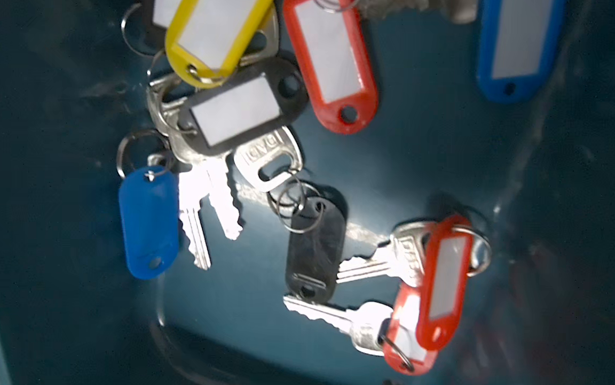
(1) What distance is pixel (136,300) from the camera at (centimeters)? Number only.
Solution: 16.7
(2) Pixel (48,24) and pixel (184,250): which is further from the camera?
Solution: pixel (184,250)
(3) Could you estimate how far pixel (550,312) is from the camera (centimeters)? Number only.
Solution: 10.3
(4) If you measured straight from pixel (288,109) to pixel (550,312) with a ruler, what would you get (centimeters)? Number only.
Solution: 10.0
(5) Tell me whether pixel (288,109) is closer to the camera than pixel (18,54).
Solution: No.
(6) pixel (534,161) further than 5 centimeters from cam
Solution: Yes.
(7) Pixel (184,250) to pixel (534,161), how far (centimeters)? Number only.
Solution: 14.1
